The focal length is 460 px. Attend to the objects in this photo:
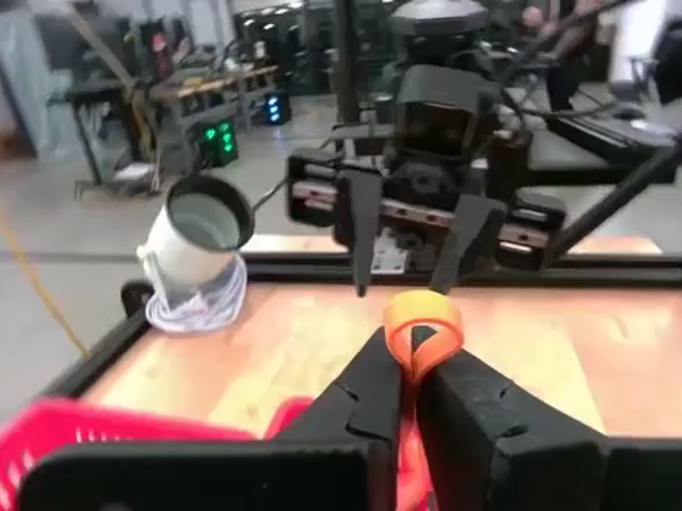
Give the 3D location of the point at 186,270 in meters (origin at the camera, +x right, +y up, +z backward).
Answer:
(-0.188, -0.018, -0.573)

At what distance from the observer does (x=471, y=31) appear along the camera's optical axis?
30.0 cm

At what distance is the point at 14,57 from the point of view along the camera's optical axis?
16.605 ft

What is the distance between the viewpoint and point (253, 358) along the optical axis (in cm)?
54.5

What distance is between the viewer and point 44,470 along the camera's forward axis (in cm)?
3.5

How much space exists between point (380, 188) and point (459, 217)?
0.170ft

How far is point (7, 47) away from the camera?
5.024 m

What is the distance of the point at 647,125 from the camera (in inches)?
39.98

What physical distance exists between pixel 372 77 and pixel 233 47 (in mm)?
4890

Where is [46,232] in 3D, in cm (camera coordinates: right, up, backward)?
(-229.5, 18.2, -367.5)

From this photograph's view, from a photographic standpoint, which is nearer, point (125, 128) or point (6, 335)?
point (6, 335)

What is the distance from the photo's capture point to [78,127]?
13.725ft

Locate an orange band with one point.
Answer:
(424, 334)

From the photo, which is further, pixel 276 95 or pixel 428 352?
pixel 276 95

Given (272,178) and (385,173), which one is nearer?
(385,173)

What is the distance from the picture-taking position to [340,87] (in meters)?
1.080

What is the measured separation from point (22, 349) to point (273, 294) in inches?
82.93

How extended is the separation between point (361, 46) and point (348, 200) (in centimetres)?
85.4
